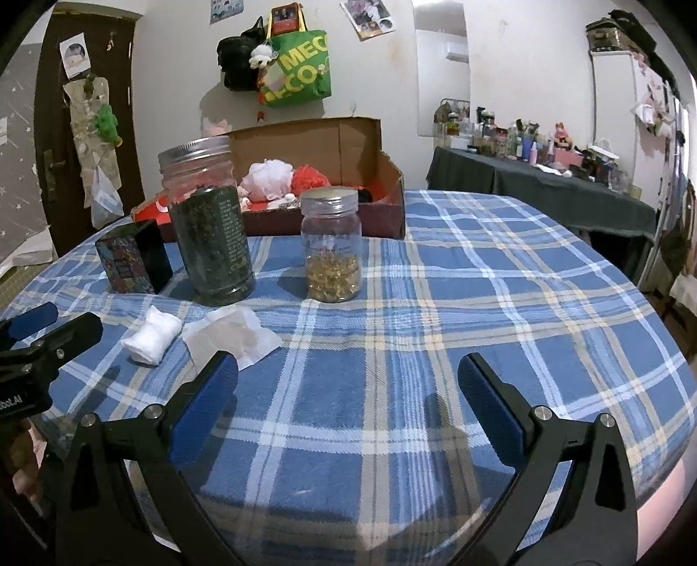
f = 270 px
From the lens, pixel (464, 306) is about seven inches away.
From the lens, pixel (166, 80) is about forty inches away.
Behind pixel (484, 452), at a greater camera distance, sits pixel (527, 168), by twenty-eight inches.
Of pixel (439, 116) and pixel (241, 415), nearest the camera position is pixel (241, 415).
The camera is separated from pixel (142, 276) by eight inches.
The 3D distance between pixel (241, 415) and pixel (142, 276) comes to seven inches.
